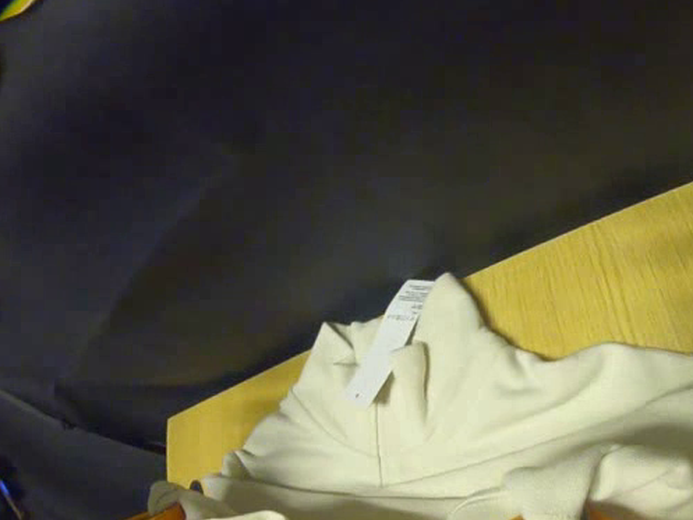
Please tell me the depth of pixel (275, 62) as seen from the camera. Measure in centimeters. 18.1 centimeters
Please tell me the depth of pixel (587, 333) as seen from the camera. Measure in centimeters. 21.7 centimeters
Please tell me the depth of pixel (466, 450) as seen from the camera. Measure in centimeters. 23.2 centimeters
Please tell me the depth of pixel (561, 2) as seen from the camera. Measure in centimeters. 13.9 centimeters
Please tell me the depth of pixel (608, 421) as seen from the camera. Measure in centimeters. 17.7 centimeters
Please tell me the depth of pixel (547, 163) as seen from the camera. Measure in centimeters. 21.9 centimeters
